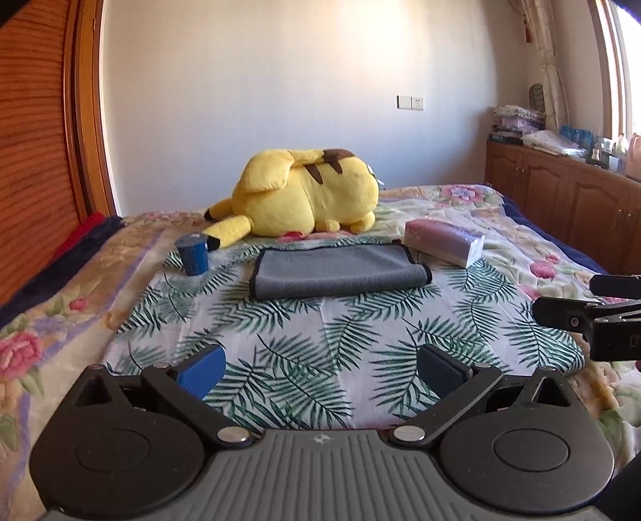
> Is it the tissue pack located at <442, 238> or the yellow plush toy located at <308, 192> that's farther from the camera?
yellow plush toy
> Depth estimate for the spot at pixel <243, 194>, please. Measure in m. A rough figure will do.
0.66
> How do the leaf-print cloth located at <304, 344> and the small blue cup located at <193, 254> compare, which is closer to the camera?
leaf-print cloth
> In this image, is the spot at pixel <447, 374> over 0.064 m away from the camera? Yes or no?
Yes
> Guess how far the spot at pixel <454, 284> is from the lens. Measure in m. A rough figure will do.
0.46
